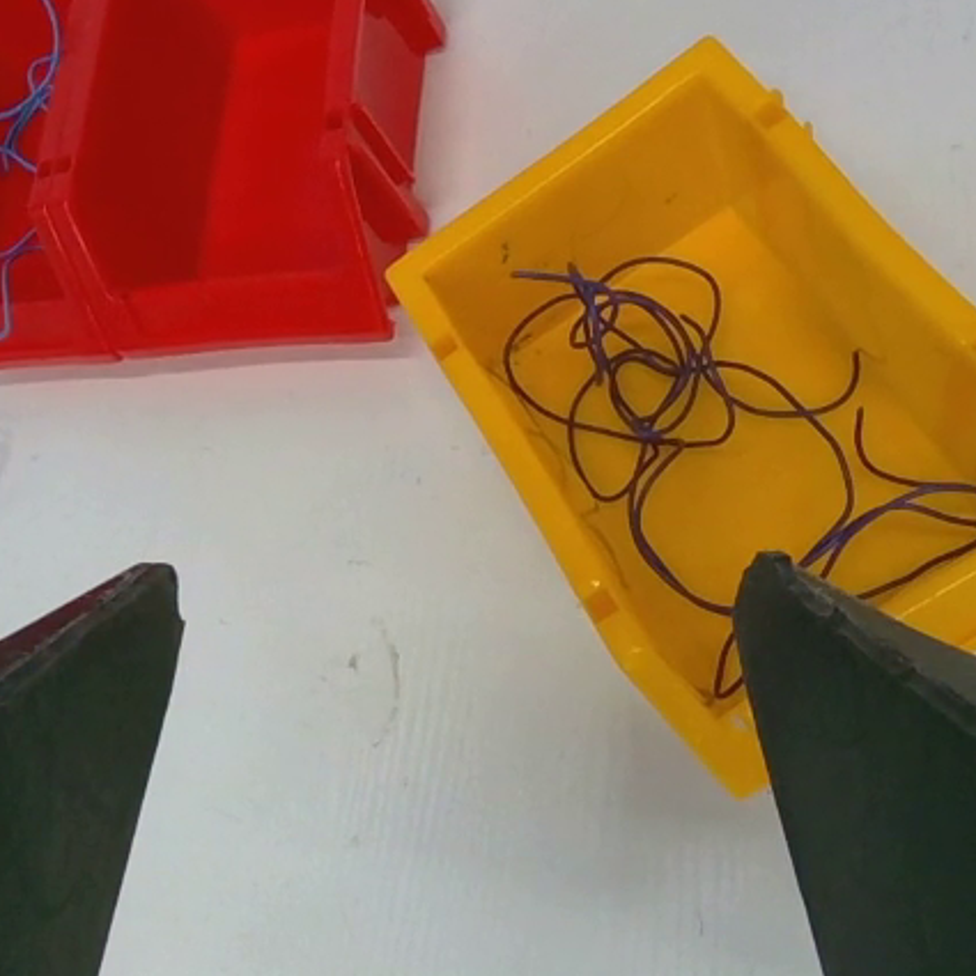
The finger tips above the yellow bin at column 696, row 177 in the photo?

no

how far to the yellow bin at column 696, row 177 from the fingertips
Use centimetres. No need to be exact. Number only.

22

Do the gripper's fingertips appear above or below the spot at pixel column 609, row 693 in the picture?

above

